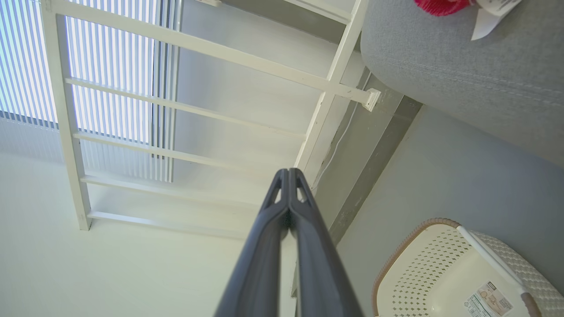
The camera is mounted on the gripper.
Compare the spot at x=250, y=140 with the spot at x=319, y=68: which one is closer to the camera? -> the spot at x=319, y=68
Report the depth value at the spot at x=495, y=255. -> 278 mm
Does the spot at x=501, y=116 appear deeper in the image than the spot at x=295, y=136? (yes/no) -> no
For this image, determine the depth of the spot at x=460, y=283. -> 428 mm
